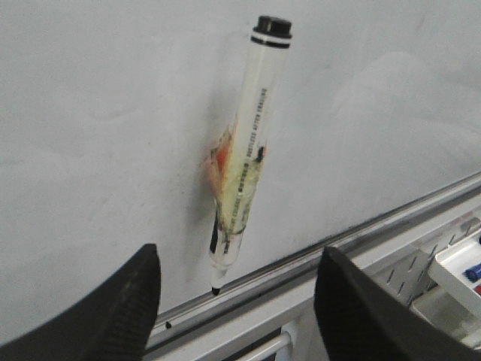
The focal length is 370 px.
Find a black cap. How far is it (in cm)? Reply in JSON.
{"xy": [269, 25], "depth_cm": 13.1}
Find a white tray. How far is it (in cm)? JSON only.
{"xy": [449, 263], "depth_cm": 47.5}
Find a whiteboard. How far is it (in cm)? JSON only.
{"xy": [119, 90], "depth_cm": 14.0}
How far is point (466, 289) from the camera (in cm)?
43.3
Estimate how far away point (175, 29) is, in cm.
14.1
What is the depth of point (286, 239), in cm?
25.2
